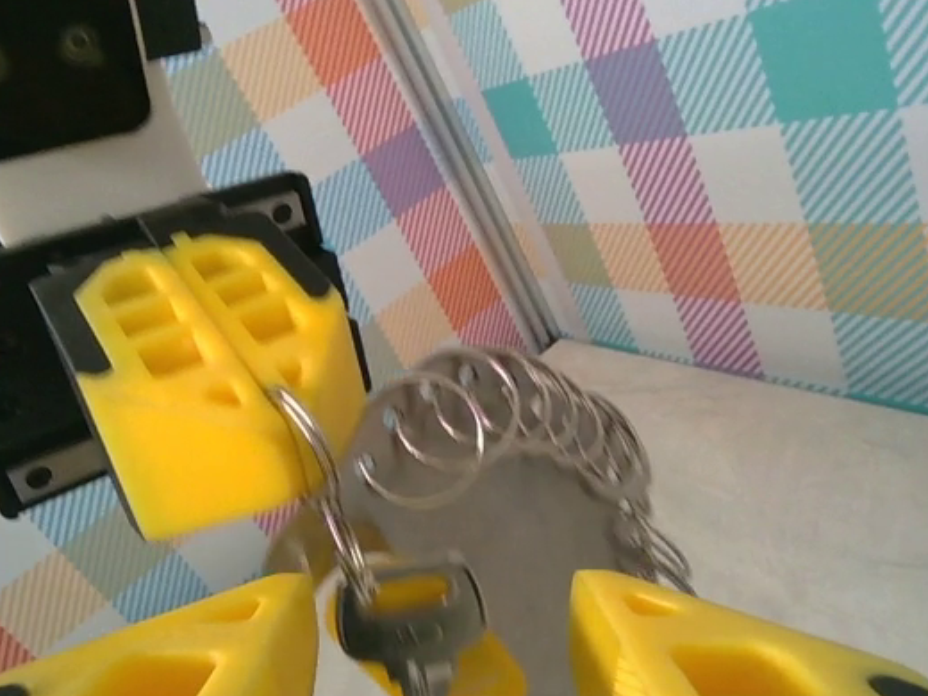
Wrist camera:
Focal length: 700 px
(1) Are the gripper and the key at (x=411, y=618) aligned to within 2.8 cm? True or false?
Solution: True
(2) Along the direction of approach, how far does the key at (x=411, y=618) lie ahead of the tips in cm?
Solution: 0.8
